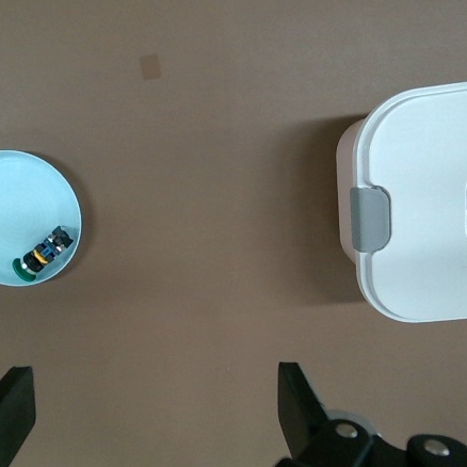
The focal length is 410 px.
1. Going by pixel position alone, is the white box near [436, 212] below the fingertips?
no
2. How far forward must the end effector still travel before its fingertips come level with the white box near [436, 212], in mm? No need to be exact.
247 mm
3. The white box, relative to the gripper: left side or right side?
right
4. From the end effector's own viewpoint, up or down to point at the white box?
up
